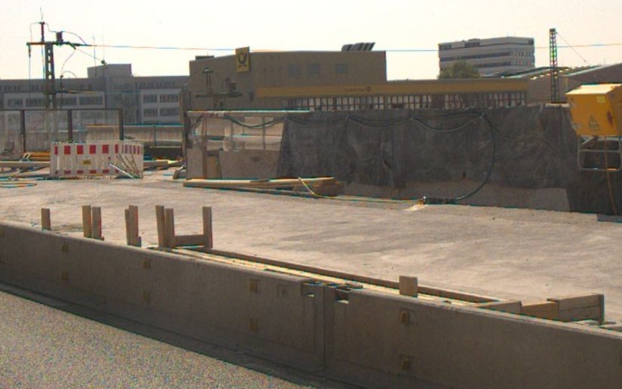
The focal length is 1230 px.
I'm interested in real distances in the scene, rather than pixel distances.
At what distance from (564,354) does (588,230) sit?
364 inches

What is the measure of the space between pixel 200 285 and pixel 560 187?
36.4ft

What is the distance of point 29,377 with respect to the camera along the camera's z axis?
7.48 metres

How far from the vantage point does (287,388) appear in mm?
7293

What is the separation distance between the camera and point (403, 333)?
273 inches

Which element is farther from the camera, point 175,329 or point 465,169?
point 465,169

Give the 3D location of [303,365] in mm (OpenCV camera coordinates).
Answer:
(-52, 998, 7686)

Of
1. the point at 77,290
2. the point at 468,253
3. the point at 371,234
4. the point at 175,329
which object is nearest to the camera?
the point at 175,329

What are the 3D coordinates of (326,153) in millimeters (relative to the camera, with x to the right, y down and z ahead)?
(277, -751, 23349)

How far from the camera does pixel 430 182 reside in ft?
69.4

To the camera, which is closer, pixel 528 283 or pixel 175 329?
pixel 175 329

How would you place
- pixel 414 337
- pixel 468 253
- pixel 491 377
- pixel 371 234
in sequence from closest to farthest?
pixel 491 377, pixel 414 337, pixel 468 253, pixel 371 234

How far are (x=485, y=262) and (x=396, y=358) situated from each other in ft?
20.4

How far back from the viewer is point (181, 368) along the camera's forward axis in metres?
7.77

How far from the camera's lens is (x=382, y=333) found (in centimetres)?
709

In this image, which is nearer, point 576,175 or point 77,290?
point 77,290

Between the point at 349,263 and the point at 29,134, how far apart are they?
3325 cm

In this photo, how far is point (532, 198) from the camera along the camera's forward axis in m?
19.3

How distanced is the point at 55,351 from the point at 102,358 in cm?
49

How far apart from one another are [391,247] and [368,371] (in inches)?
290

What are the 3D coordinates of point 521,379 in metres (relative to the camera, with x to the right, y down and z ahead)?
(1.03, 0.86, 6.27)

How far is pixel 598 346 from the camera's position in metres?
5.90

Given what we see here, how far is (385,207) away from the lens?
1905cm
